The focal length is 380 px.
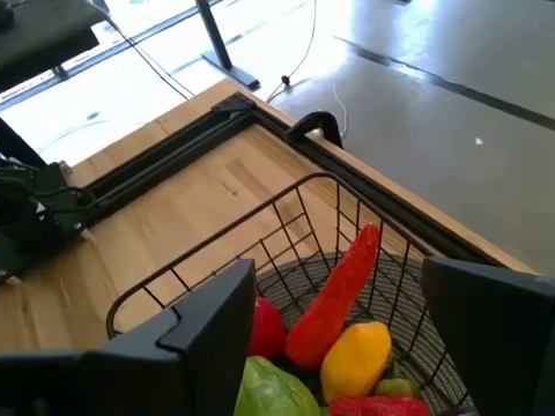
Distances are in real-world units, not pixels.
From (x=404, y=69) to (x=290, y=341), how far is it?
7.368 ft

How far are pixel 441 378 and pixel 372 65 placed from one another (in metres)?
2.33

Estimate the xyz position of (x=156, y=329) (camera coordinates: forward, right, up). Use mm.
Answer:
(66, -20, -21)

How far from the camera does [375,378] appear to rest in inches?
11.58

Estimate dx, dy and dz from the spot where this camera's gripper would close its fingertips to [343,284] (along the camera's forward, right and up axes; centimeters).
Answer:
(20.4, 3.7, -4.6)

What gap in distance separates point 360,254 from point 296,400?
0.12 metres

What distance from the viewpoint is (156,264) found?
49.3cm

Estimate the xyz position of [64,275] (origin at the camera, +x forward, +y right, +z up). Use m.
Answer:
(0.521, -0.284, -0.090)

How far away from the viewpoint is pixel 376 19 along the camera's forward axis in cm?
271.6

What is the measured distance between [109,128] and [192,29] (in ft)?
4.32

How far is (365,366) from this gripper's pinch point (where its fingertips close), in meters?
0.22

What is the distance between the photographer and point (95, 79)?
10.139 ft

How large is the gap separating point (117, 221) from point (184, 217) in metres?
0.11

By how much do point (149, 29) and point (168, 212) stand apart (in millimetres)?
3423

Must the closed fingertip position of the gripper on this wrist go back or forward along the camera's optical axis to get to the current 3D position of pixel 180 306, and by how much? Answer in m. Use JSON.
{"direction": "back", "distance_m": 0.033}

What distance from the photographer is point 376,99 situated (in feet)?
6.88

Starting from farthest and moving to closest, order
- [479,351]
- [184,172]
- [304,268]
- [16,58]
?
[16,58]
[184,172]
[304,268]
[479,351]

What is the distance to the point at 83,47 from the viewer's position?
833 mm

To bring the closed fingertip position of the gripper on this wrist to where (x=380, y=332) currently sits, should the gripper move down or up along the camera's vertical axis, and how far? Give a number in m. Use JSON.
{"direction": "down", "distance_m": 0.088}

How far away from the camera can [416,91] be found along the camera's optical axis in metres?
2.06

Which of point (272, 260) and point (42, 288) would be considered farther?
point (42, 288)

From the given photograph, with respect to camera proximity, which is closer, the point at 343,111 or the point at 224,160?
the point at 224,160

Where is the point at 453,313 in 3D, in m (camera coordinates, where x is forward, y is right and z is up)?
(0.085, 0.041, -0.025)

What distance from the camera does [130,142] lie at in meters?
0.69

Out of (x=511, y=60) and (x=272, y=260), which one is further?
(x=511, y=60)

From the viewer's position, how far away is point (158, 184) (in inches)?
23.55

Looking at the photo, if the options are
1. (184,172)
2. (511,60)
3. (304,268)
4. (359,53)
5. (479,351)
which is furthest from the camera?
(359,53)
